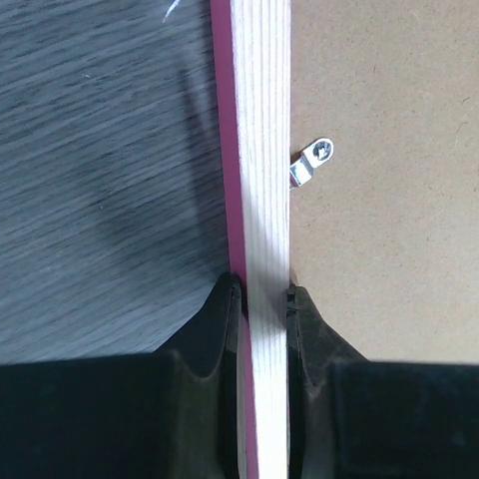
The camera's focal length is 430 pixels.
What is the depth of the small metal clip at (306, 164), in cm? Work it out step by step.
Actual span: about 1.9 cm
Opposite edges: (290, 182), (328, 140)
Span in pixels = sqrt((328 - 290)^2 + (182 - 140)^2) = 57 px
Distance from the camera = focal length * actual span / span in pixels = 430 * 1.9 / 57 = 14.3 cm
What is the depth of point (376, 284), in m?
0.183
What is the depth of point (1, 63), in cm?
9.8
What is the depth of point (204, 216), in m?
0.138
